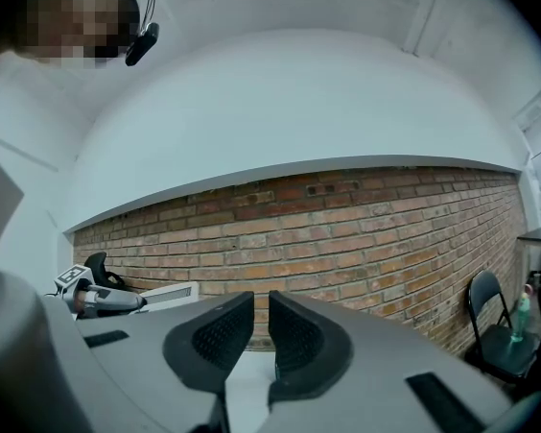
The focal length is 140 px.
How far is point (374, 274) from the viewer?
1.577 feet

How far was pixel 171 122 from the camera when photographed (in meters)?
0.60

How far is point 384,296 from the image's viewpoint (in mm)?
453

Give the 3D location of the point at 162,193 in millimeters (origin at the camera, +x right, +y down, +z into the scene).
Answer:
(-460, -101, 528)

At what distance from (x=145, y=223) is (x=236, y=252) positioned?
22.86 inches

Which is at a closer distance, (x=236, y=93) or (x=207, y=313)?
(x=207, y=313)

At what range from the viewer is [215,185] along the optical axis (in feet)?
1.83

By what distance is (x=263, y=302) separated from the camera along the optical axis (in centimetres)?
50.5

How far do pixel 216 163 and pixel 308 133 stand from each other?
0.35 metres

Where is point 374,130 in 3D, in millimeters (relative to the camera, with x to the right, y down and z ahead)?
(412, -341, 458)

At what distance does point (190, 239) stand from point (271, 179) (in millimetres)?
456

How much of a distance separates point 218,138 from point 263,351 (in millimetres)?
881

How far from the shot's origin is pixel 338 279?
0.49 metres

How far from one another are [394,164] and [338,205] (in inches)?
12.80

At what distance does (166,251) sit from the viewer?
60.2 centimetres

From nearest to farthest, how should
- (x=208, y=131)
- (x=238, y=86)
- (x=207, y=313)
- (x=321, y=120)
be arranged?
1. (x=207, y=313)
2. (x=321, y=120)
3. (x=208, y=131)
4. (x=238, y=86)

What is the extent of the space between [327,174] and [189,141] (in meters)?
0.62

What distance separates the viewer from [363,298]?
0.47m

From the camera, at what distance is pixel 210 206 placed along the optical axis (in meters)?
0.62

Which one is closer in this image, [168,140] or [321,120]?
[321,120]

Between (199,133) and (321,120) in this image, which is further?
(199,133)

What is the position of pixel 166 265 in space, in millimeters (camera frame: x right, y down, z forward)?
(-502, 236, 585)

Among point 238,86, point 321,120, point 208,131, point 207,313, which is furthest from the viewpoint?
point 238,86
